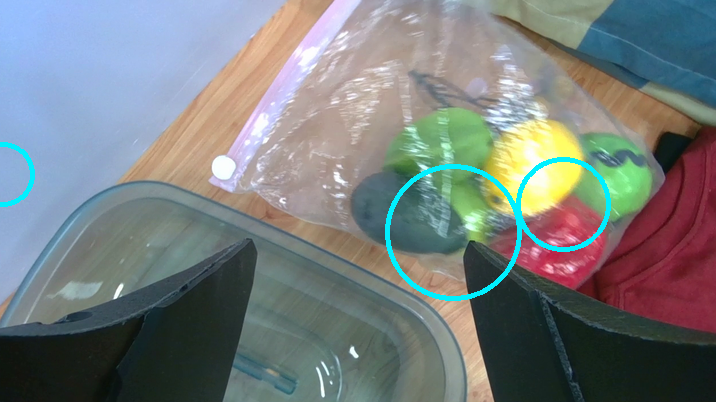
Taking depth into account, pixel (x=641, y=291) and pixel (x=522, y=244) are 16.0cm apart.
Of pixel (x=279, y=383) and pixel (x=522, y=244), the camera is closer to pixel (x=522, y=244).
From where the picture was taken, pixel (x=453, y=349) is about 28.9cm away.
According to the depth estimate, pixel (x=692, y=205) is 34.5cm from the camera.
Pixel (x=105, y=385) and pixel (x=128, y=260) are 37.5cm apart.
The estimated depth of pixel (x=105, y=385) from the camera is 6.3cm.
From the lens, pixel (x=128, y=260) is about 38.2cm away.
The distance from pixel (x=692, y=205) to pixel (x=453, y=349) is 27.4cm.
